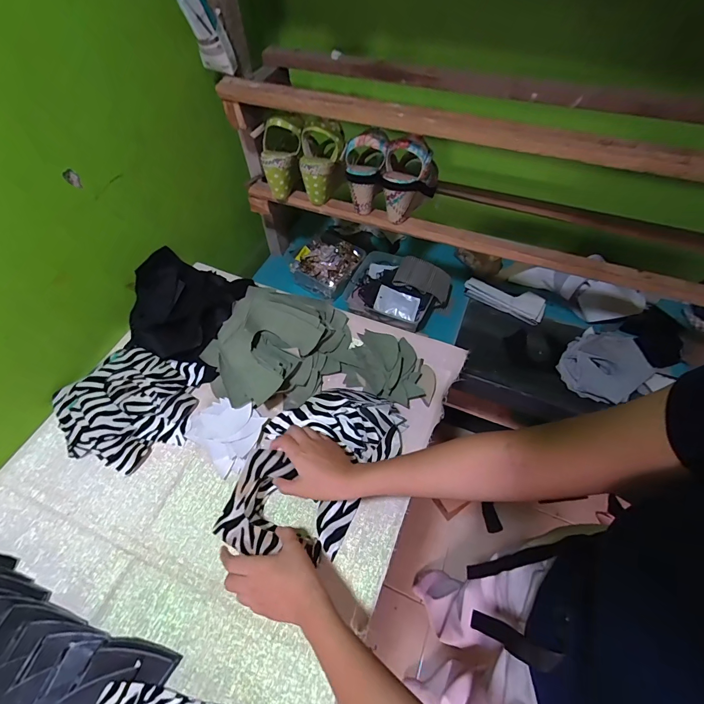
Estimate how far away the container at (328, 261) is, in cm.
93.2
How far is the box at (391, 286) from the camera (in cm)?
86.0
